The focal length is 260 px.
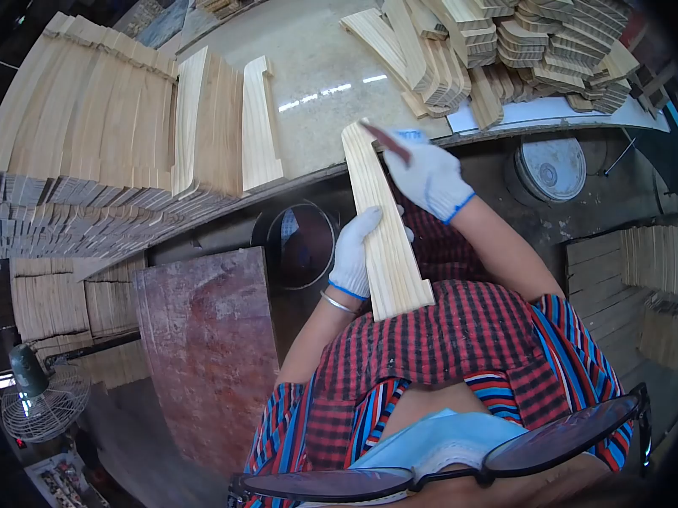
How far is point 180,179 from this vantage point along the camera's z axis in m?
0.327

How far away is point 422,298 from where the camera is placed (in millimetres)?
299

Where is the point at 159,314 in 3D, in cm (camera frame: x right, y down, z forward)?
(-64.8, 22.3, 76.5)

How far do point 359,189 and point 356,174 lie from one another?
2.6 cm

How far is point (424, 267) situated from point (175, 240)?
136.7 cm

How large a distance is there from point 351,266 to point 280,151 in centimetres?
24.4

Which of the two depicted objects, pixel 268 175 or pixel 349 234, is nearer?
pixel 349 234

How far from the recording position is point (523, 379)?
151 mm

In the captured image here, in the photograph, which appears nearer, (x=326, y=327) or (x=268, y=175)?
(x=326, y=327)

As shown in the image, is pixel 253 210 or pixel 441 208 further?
pixel 253 210

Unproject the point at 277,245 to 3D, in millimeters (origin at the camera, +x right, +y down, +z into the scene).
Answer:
(-236, -32, 982)

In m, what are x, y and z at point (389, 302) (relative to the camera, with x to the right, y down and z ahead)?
(0.063, 0.060, 0.318)

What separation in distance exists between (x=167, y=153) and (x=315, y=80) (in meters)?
0.300

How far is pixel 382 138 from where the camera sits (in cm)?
30.9

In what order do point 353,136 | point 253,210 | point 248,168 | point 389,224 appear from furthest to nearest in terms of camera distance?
point 253,210, point 248,168, point 353,136, point 389,224

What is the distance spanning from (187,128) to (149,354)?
3.050 ft

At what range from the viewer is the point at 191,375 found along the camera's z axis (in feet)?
2.390

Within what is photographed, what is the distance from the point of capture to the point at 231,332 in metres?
0.680

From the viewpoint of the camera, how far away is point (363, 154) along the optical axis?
365 mm

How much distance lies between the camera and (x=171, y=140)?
1.127 feet

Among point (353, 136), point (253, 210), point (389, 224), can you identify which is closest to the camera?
point (389, 224)

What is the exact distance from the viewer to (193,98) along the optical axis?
32.4 cm

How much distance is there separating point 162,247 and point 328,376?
4.880 feet
